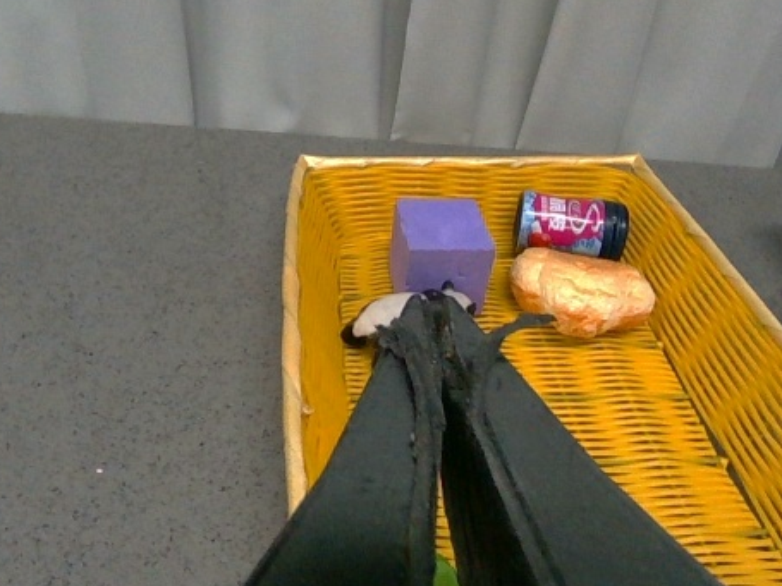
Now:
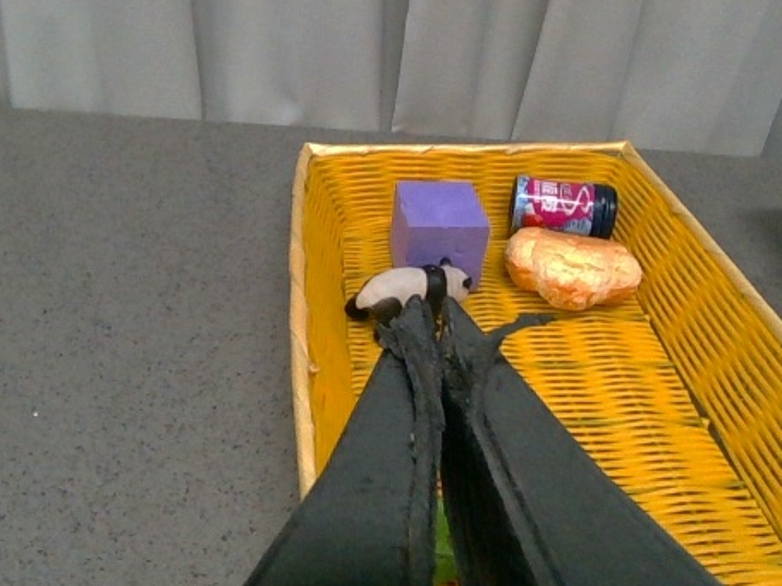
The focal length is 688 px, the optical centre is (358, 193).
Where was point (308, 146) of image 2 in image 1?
[303, 159]
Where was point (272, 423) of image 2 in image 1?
[263, 462]
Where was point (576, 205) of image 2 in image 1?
[585, 223]
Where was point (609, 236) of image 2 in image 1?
[619, 257]
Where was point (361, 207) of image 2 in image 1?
[359, 222]
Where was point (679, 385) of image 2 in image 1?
[695, 420]
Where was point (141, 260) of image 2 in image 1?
[127, 279]
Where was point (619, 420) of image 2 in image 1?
[632, 459]
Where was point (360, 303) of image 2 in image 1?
[357, 330]
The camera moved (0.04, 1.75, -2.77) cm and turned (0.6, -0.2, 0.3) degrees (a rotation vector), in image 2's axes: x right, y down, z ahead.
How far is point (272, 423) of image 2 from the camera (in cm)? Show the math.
Match in image 1: (263, 462)
Lens distortion: small
With the camera's turn undone = (263, 462) rotated by (-0.6, 0.2, -0.3) degrees = (266, 471)
Shift in y = 471 - 423 = 48 px
Pixels from centre = 471 - 193 = 278 px
Depth = (focal length * move down - pixels from centre * move ahead) / shift = (688 * 1.75 - 278 * (-2.77)) / 48 = (1204 - (-770.06)) / 48 = 1974.06 / 48 = 41.1 cm
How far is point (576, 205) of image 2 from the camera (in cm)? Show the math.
Match in image 1: (585, 223)
Lens distortion: small
With the camera's turn undone = (585, 223) rotated by (-0.6, 0.2, -0.3) degrees = (588, 229)
Shift in y = 229 - 205 = 24 px
Pixels from centre = 229 - 193 = 36 px
Depth = (focal length * move down - pixels from centre * move ahead) / shift = (688 * 1.75 - 36 * (-2.77)) / 24 = (1204 - (-99.72)) / 24 = 1303.72 / 24 = 54.3 cm
